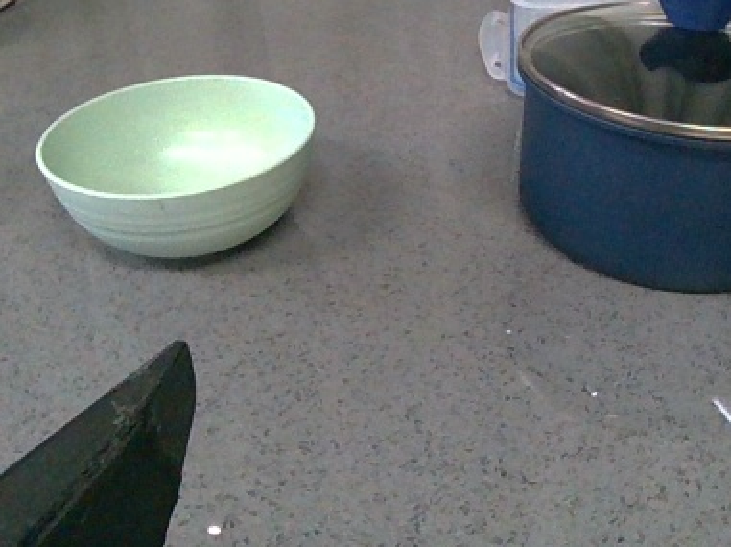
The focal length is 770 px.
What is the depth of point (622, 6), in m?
0.429
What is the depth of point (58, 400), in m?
0.299
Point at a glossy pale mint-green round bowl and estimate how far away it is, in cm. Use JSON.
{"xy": [177, 164], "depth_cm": 43.7}
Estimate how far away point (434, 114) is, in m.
0.524
